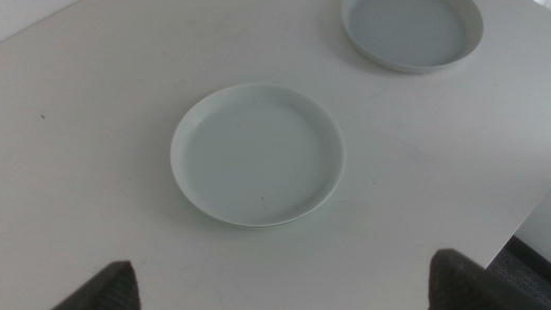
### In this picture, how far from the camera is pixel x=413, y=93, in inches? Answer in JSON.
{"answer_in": 23.4}

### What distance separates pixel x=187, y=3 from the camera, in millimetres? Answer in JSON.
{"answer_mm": 696}

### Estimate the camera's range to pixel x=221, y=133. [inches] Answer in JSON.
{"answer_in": 21.6}

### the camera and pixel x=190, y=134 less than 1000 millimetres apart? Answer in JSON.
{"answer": true}

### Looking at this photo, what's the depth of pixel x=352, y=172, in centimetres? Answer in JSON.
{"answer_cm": 52.5}

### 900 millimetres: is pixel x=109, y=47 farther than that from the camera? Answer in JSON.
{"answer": false}

